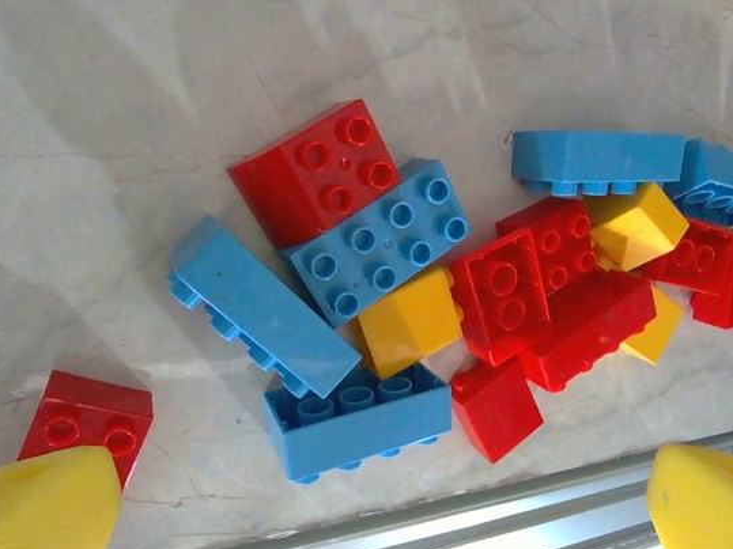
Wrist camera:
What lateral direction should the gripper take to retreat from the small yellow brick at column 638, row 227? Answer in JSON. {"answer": "left"}
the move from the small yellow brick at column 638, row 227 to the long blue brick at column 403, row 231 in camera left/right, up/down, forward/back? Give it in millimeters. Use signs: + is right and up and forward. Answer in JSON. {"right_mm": -101, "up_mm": -5, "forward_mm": -36}
